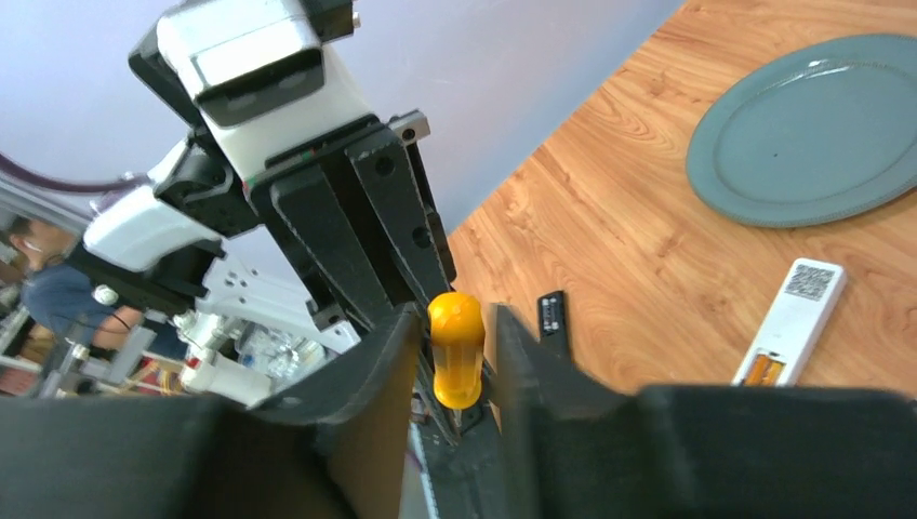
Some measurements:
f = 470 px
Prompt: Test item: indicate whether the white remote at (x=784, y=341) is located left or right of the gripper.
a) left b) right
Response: b)

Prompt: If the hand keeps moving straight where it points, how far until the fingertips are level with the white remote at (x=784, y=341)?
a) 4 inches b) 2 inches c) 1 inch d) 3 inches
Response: a)

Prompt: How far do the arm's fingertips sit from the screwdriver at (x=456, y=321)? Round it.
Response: 1 inch

